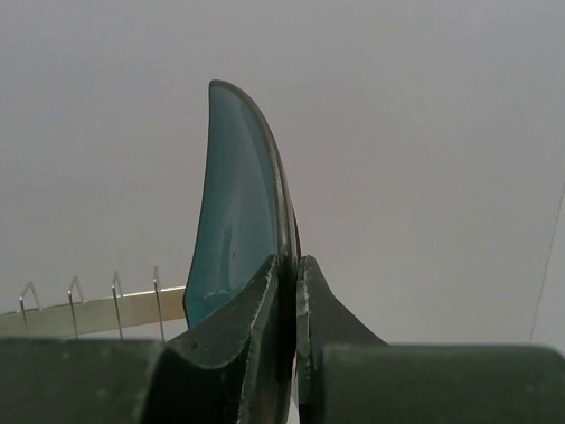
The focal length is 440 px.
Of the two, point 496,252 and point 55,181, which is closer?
point 55,181

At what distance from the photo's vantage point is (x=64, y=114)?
38.5 cm

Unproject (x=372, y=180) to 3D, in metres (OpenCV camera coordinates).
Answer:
(0.097, -0.034, 0.470)

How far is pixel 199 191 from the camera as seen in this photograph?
431mm

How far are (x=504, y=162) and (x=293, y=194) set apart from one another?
0.26 meters

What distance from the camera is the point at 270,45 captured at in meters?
0.40

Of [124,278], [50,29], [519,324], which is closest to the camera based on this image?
[50,29]

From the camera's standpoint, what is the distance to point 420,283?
0.53 meters

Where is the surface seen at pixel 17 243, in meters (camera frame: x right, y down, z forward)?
(-0.238, 0.028, 0.405)

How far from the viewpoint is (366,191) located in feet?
1.55

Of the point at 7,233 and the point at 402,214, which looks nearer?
the point at 7,233

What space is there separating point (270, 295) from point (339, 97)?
359 millimetres

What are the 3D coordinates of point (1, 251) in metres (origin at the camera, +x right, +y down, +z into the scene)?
(-0.251, 0.035, 0.404)

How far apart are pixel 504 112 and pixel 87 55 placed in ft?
1.39

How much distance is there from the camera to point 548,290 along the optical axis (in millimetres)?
564

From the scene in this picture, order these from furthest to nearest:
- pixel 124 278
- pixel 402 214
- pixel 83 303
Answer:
pixel 402 214, pixel 124 278, pixel 83 303

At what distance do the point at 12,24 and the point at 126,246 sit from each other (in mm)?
205

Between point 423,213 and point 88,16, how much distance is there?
15.03 inches

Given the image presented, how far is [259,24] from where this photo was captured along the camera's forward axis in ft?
1.30

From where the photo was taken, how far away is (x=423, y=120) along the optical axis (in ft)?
1.51

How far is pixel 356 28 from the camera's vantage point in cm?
41.5

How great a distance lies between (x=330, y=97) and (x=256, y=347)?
38.4 centimetres
